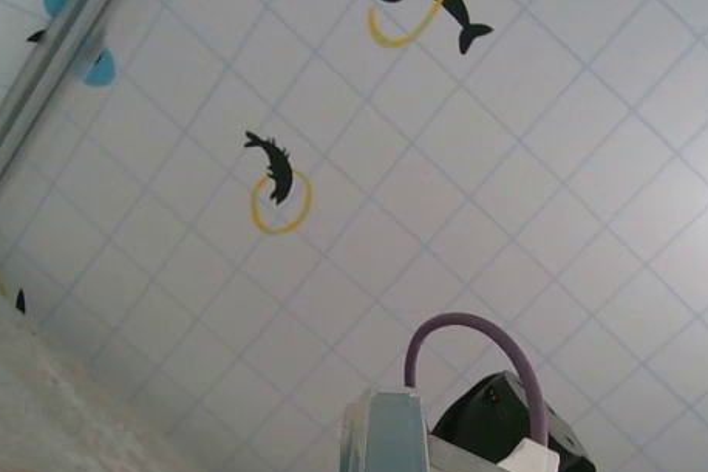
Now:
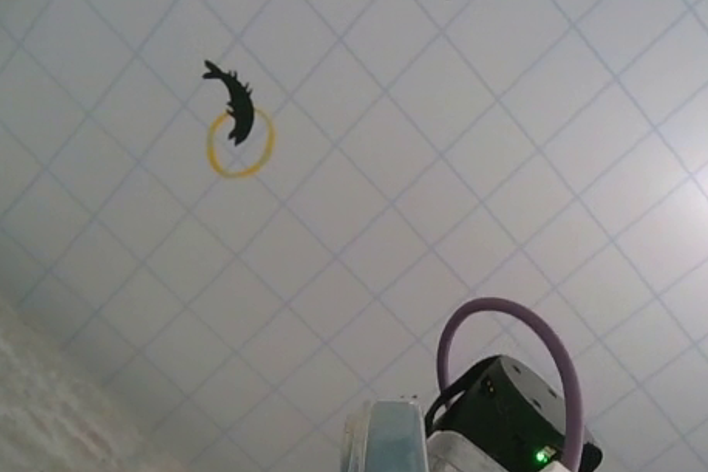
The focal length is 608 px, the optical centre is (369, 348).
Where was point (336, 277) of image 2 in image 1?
[377, 320]
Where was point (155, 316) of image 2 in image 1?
[211, 368]
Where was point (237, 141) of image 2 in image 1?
[278, 200]
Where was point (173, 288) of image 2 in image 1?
[227, 340]
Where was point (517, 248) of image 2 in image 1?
[550, 279]
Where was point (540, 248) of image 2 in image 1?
[573, 278]
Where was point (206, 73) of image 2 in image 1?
[247, 142]
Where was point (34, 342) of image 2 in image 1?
[103, 397]
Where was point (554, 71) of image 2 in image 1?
[571, 110]
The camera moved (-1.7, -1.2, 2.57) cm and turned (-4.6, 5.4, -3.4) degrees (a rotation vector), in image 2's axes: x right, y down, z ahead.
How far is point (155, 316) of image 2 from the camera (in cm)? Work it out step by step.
In image 1: (211, 368)
Lens distortion: small
Corrected for the turn = (211, 368) rotated by (4.6, -5.4, 3.4) degrees = (148, 308)
Parallax in y = 308 - 316 = -8 px, too small to triangulate
Depth: about 71.4 cm
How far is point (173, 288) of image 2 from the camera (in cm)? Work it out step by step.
In image 1: (227, 340)
Lens distortion: small
Corrected for the turn = (227, 340) rotated by (4.6, -5.4, 3.4) degrees = (166, 280)
Parallax in y = 280 - 288 = -8 px, too small to triangulate
Depth: about 70.1 cm
